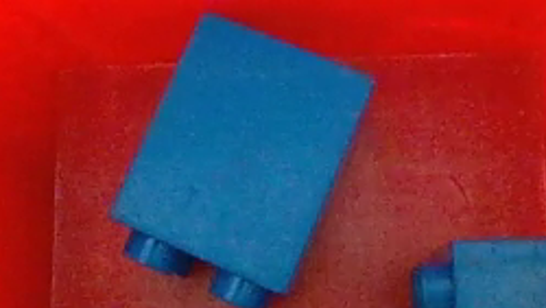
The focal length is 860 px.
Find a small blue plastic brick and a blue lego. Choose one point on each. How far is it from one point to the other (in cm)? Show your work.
Small blue plastic brick: pixel (509, 291), depth ~ 13.2 cm
Blue lego: pixel (228, 184), depth ~ 13.9 cm
Offset in the image plane ~ 4.7 cm
Depth offset = 13.9 - 13.2 = 0.7 cm
Distance = sqrt(offset in the image plane**2 + depth offset**2) = sqrt(4.7**2 + 0.7**2) = 4.8 cm
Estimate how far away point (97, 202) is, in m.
0.172
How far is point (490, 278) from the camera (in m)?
0.133
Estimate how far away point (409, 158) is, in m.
0.169
